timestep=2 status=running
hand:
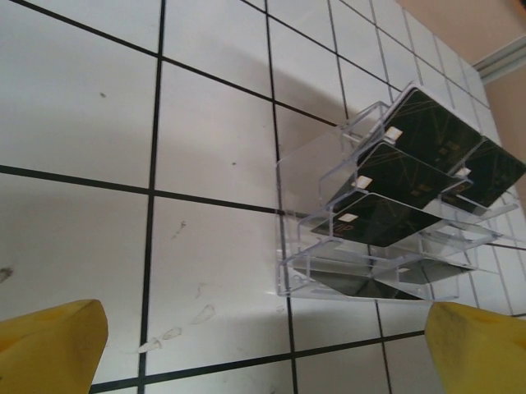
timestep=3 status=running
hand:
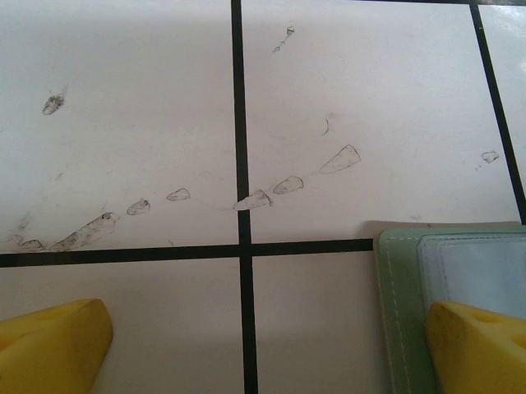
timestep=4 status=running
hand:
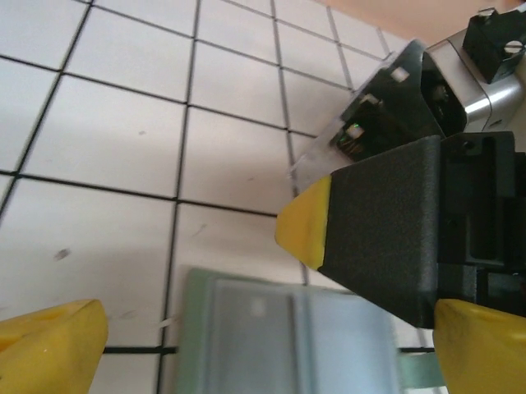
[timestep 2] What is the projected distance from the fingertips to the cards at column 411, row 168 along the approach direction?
Roughly 12.4 centimeters.
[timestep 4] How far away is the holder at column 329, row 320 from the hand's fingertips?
Roughly 15.6 centimeters.
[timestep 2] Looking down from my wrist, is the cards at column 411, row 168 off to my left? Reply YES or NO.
NO.
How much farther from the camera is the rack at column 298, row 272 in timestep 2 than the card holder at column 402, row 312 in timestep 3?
14.0 centimeters.
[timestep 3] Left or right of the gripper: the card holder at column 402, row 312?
Right.
